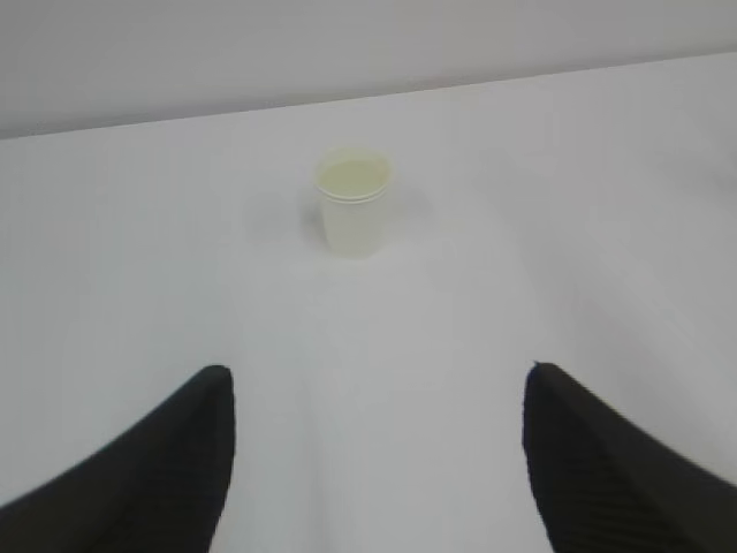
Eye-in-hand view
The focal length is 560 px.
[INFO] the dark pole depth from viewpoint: Not in frame
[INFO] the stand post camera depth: No stand post in this image
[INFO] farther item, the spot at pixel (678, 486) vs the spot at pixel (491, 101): The spot at pixel (491, 101)
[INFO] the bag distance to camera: Not in view
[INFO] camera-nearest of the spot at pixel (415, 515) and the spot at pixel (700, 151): The spot at pixel (415, 515)
